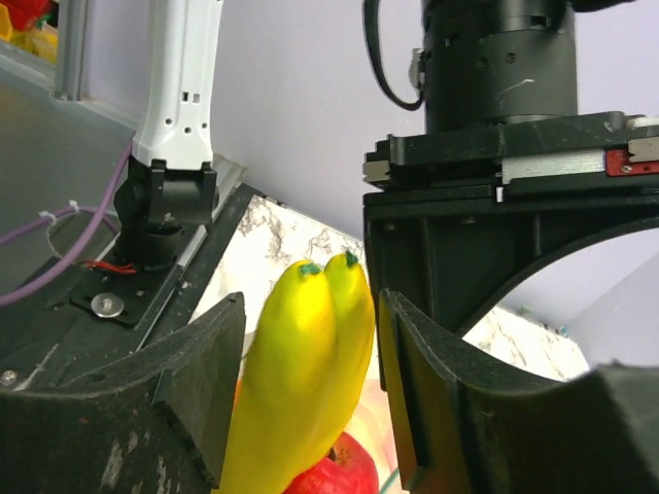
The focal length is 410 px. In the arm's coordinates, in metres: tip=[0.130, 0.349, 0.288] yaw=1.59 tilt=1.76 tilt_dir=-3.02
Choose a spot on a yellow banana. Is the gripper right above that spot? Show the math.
Yellow banana: at (310, 360)
Where the gripper would land: (316, 302)
Offset right in the picture ≈ 0.000 m
Offset up in the picture ≈ -0.025 m
Picture right, in the arm's axes = (cos(yaw), sin(yaw)) = (cos(1.59), sin(1.59)) = (-0.019, 1.000)
Picture up, in the arm's axes = (-sin(yaw), cos(yaw)) = (-1.000, -0.019)
Move = offset right × picture right + offset up × picture up = 0.000 × (-0.019, 1.000) + (-0.025) × (-1.000, -0.019) = (0.025, 0.000) m
New position = tip + move = (0.130, 0.349) + (0.025, 0.000) = (0.155, 0.349) m
Length of the move = √(0.025² + 0.000²) = 0.025 m
Lined up (within 0.02 m)? 0.025 ≥ 0.02, so no
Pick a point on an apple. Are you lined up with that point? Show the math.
Apple: at (335, 468)
Where the gripper would land: (316, 302)
Offset right in the picture ≈ 0.072 m
Offset up in the picture ≈ 0.003 m
Picture right, in the arm's axes = (cos(yaw), sin(yaw)) = (cos(1.59), sin(1.59)) = (-0.019, 1.000)
Picture up, in the arm's axes = (-sin(yaw), cos(yaw)) = (-1.000, -0.019)
Move = offset right × picture right + offset up × picture up = 0.072 × (-0.019, 1.000) + 0.003 × (-1.000, -0.019) = (-0.004, 0.072) m
New position = tip + move = (0.130, 0.349) + (-0.004, 0.072) = (0.126, 0.421) m
Length of the move = √((-0.004)² + 0.072²) = 0.072 m
Lined up (within 0.02 m)? 0.072 ≥ 0.02, so no
